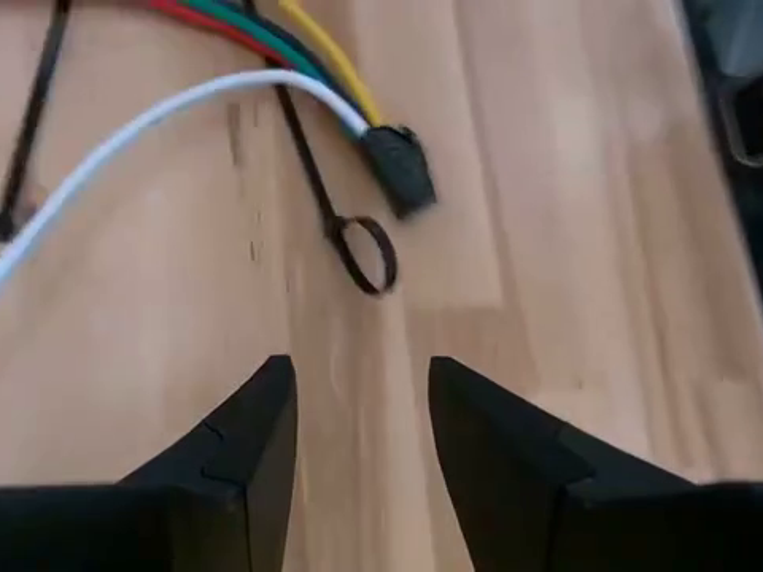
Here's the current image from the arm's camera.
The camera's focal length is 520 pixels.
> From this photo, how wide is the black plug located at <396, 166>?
My estimate is 2.0 cm.
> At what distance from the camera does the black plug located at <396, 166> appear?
The black plug located at <396, 166> sits about 19.3 cm away.
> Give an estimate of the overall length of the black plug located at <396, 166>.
I'd put the black plug located at <396, 166> at 3.5 cm.
